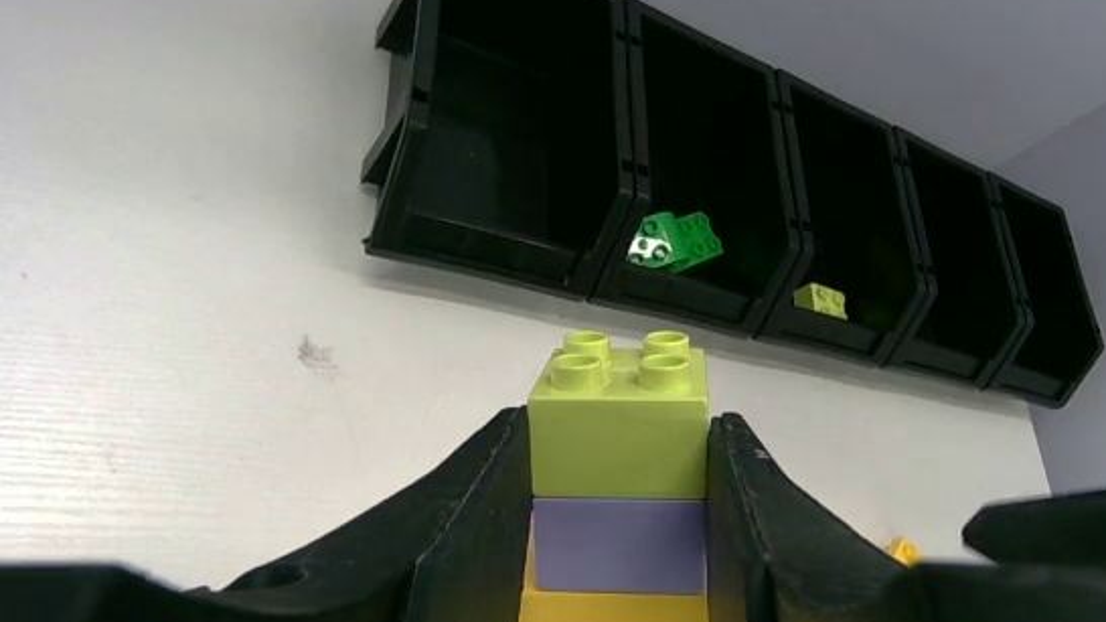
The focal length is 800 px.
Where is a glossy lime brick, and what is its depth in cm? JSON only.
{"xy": [618, 418], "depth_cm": 13.5}
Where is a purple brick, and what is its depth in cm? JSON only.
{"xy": [596, 546], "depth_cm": 14.2}
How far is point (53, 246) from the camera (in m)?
0.318
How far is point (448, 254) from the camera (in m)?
0.389
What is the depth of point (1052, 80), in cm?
70.6
